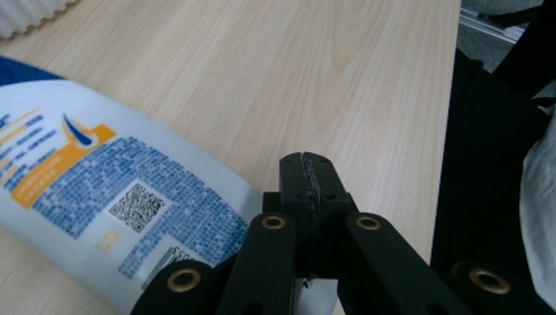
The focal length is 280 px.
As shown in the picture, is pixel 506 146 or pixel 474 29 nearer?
pixel 506 146

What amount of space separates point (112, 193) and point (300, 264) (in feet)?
0.264

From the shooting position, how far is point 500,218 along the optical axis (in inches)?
9.04

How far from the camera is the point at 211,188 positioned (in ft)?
0.401

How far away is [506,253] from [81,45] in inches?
12.68

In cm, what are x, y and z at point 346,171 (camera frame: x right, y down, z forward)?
(3.6, 0.7, 14.4)

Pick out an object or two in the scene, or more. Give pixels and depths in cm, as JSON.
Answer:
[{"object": "bottle", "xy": [97, 190], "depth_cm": 11.1}]

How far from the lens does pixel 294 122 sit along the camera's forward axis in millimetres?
150

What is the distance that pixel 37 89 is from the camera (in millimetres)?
127

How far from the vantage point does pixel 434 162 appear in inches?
6.01

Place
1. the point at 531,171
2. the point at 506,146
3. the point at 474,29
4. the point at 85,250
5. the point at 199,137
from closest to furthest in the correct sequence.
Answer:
the point at 85,250
the point at 199,137
the point at 531,171
the point at 506,146
the point at 474,29

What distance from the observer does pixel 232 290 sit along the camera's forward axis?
51 mm

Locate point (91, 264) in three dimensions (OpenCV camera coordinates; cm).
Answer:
(-7.0, 4.0, 10.5)

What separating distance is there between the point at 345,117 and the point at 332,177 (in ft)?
0.242

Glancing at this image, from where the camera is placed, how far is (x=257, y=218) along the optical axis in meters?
0.073

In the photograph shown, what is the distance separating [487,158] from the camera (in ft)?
0.820

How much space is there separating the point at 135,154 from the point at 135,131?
1.2 centimetres

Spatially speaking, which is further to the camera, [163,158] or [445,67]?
[445,67]
